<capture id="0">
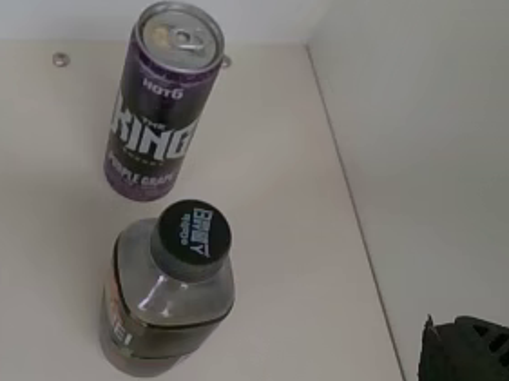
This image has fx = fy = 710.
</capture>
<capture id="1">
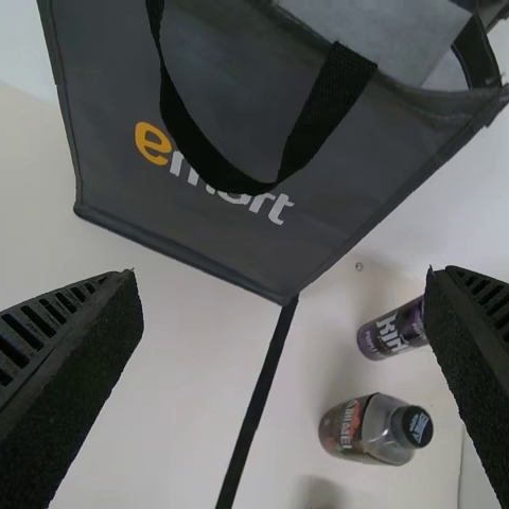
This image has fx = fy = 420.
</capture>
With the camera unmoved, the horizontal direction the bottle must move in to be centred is left.
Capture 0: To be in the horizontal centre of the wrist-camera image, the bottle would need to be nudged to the right.
